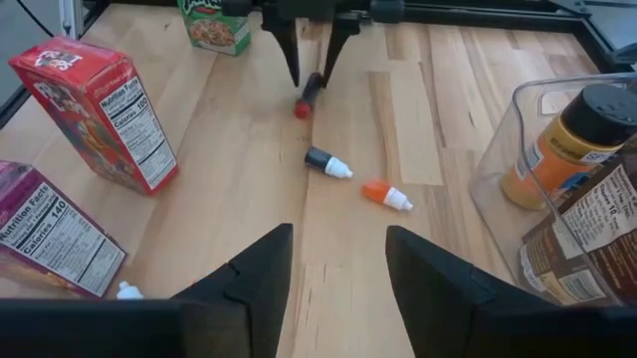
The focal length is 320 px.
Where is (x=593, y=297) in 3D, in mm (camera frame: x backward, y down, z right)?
(-197, 72, 172)

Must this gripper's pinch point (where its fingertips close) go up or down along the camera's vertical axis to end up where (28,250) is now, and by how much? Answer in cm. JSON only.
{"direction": "down", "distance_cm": 2.0}

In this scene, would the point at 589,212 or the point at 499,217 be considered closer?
the point at 589,212

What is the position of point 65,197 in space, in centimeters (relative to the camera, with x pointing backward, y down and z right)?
(-19.7, 1.0, -15.4)

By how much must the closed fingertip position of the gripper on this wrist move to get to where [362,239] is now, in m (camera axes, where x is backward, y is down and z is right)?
(-0.177, 0.033, 0.031)

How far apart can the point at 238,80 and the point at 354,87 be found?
147 millimetres

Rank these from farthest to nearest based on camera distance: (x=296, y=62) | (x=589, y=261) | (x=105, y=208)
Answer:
(x=296, y=62) > (x=105, y=208) > (x=589, y=261)

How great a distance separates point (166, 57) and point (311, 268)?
34.9 cm

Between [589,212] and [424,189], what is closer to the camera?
[589,212]

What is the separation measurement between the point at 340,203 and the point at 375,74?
0.679 feet

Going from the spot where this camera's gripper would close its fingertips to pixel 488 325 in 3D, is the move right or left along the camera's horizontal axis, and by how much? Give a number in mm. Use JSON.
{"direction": "right", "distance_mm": 19}

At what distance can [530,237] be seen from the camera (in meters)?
0.257

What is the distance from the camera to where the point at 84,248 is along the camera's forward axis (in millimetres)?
219

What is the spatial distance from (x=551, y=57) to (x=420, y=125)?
264mm

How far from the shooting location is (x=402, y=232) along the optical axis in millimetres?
98

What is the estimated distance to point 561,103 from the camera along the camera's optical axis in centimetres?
27.0

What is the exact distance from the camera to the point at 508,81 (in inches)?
16.75

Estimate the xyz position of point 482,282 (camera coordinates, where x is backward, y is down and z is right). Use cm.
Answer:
(-6.5, 2.1, 3.4)

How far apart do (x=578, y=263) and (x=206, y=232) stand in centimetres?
27.8

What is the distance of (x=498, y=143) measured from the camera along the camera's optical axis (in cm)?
28.1

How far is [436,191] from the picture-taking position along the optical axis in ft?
1.043

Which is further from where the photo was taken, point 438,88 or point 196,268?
point 438,88

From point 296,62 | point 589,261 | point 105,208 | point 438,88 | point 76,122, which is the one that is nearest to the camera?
point 589,261

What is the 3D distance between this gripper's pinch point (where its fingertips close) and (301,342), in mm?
163

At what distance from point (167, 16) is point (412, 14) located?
0.376 m

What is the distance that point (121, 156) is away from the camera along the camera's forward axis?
0.259 meters

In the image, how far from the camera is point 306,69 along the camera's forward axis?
42.4 cm
